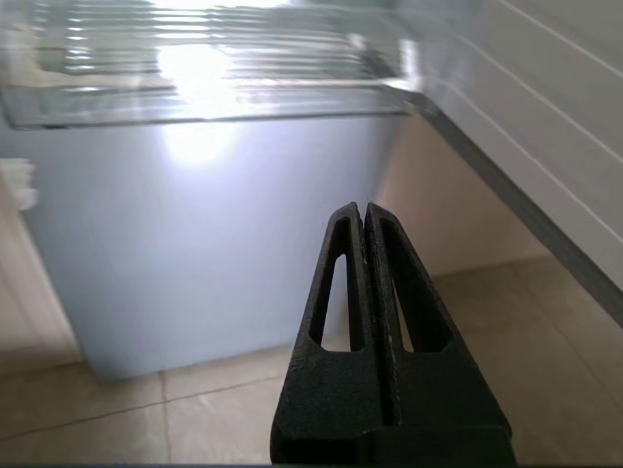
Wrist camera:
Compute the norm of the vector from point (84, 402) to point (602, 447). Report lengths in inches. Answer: Around 51.1 inches
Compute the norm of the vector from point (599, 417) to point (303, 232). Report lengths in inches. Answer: Around 38.8 inches
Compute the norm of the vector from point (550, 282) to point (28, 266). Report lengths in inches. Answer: Around 58.1 inches
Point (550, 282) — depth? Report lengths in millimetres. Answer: Around 1476 millimetres
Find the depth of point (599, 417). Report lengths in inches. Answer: Around 46.7 inches
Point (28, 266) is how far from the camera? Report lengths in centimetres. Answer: Around 86.7 centimetres
